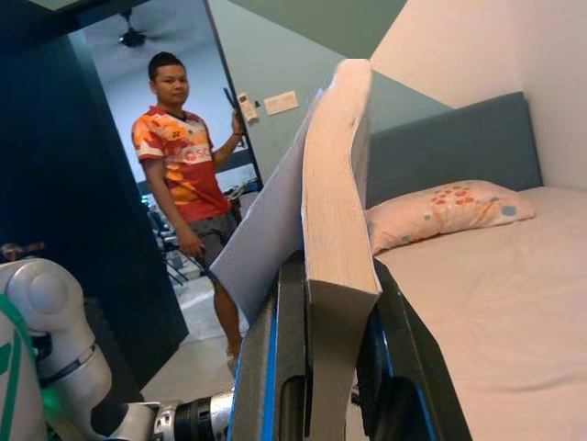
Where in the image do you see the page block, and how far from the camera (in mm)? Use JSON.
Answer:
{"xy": [335, 203], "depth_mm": 86}

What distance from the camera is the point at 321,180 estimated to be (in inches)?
3.58

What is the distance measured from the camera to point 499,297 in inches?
34.42

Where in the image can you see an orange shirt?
(184,166)

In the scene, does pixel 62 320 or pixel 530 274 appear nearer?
pixel 62 320

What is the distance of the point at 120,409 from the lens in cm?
38.7

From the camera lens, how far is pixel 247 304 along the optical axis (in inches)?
3.55

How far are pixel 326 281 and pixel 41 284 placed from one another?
36.3 centimetres

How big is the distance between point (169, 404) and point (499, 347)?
0.644 meters

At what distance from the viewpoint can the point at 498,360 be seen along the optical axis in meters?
0.710

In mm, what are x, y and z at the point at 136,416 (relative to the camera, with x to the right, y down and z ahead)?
(-167, 214, 391)

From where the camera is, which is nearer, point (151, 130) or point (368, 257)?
point (368, 257)

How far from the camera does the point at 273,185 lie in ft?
0.325

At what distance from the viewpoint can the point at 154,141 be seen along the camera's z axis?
1.656m

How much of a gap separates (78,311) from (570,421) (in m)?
0.690

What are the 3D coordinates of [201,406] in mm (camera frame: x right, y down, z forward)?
(-97, 201, 388)

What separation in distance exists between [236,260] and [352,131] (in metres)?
0.049

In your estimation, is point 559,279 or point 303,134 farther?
point 559,279

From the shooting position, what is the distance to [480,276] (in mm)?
974
